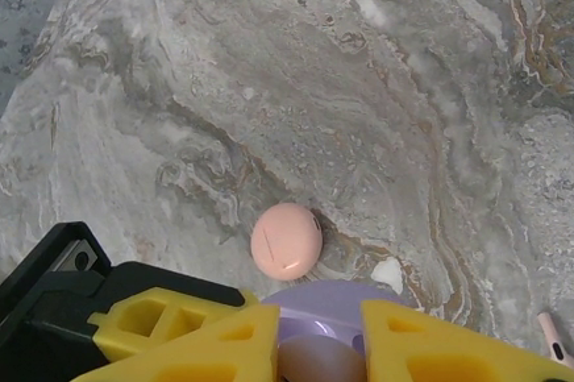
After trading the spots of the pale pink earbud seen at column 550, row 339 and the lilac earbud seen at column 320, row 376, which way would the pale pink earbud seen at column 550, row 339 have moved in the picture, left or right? left
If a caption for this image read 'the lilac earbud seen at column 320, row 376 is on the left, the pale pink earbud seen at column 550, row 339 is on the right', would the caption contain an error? no
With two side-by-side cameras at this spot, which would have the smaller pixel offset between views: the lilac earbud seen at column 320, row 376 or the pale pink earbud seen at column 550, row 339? the pale pink earbud
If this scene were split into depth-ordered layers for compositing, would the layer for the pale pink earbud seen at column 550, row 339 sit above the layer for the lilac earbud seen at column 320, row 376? no
